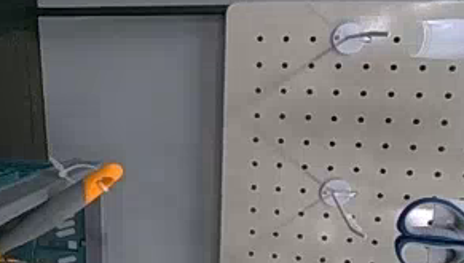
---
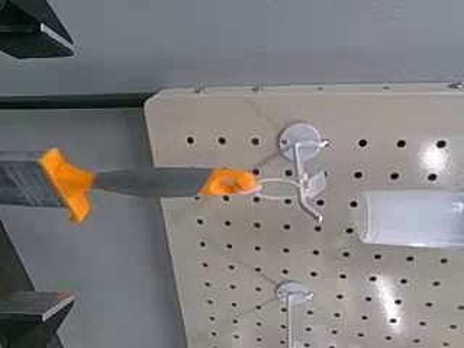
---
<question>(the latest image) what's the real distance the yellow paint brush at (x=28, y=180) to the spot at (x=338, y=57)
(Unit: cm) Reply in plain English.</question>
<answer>The estimated distance from the spot at (x=338, y=57) to the yellow paint brush at (x=28, y=180) is 25.1 cm.</answer>
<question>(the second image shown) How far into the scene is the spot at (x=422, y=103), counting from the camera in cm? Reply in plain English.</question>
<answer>The camera sees the spot at (x=422, y=103) at a depth of 23.4 cm.</answer>
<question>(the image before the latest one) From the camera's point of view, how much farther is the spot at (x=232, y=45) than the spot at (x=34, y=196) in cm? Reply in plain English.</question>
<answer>The camera's distance to the spot at (x=232, y=45) is greater than its distance to the spot at (x=34, y=196) by 16.2 cm.</answer>
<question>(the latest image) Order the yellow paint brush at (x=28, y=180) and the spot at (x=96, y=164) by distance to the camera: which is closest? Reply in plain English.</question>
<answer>In the comparison between the yellow paint brush at (x=28, y=180) and the spot at (x=96, y=164), the closer to the camera is the yellow paint brush at (x=28, y=180).</answer>
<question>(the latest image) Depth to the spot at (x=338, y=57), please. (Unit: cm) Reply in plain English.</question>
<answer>The photo places the spot at (x=338, y=57) at a depth of 25.0 cm.</answer>
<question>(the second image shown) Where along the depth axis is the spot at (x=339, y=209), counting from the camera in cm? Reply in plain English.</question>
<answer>Relative to the camera, the spot at (x=339, y=209) sits at a depth of 28.4 cm.</answer>
